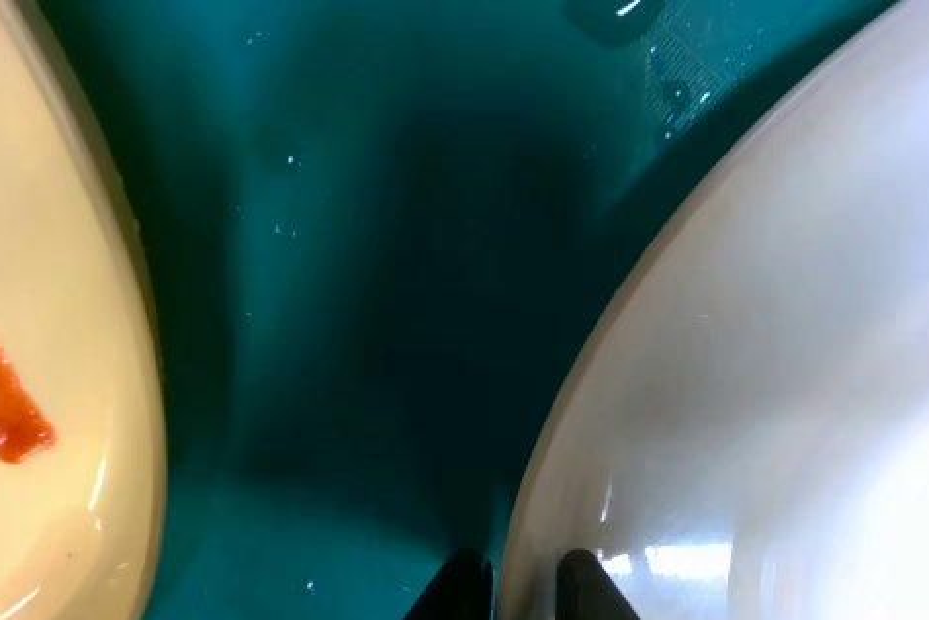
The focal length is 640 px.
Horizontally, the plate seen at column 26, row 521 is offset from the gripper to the left.
